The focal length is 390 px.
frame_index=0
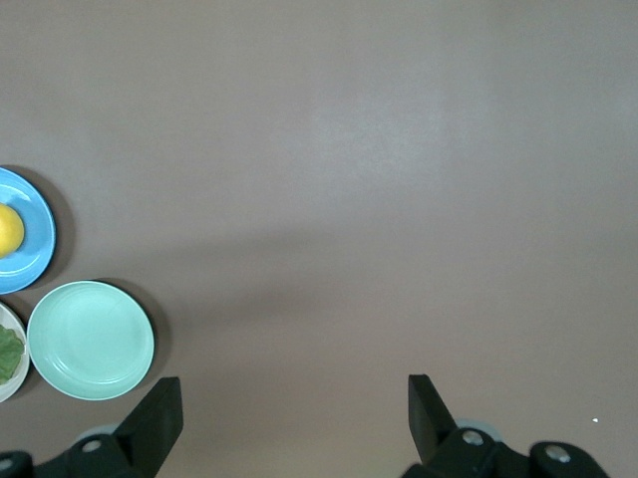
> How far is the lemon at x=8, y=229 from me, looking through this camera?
about 54.5 centimeters
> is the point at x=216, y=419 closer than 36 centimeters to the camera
no
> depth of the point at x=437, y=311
about 61.5 centimeters
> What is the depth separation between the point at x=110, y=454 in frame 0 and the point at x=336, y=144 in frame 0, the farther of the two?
about 48.0 centimeters
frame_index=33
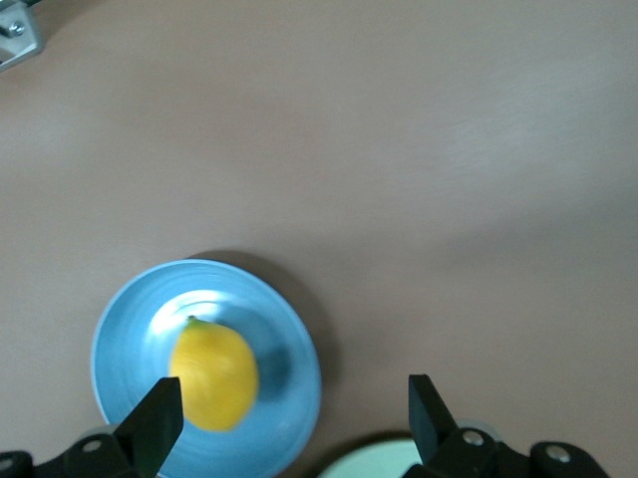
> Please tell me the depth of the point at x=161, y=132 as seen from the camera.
about 31.7 centimeters
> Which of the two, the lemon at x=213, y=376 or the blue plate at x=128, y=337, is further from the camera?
the blue plate
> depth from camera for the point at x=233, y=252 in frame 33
about 31.7 centimeters
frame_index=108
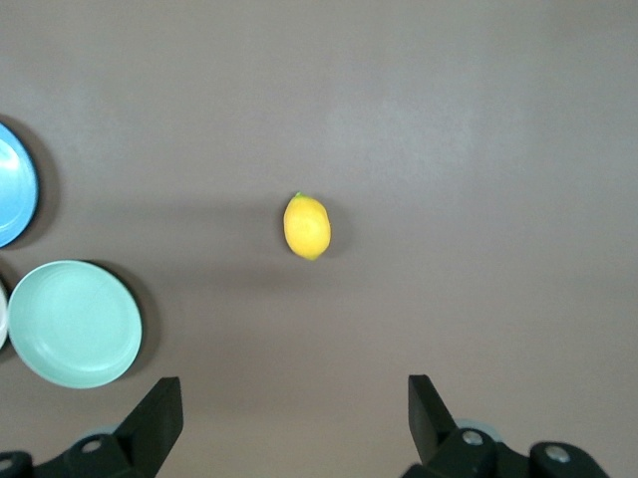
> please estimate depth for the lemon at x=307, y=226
about 49.1 centimeters
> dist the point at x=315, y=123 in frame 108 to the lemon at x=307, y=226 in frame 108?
about 14.4 centimeters
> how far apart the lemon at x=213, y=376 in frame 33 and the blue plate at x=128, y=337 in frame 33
about 10.2 centimeters
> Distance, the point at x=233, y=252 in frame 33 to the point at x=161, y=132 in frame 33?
about 11.6 centimeters
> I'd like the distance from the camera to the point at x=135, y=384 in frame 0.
about 60.7 centimeters
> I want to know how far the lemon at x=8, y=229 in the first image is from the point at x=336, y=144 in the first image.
about 48.8 centimeters
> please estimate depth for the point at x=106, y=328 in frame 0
about 60.6 centimeters
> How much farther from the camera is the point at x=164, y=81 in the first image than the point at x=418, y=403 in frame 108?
43.4 centimeters
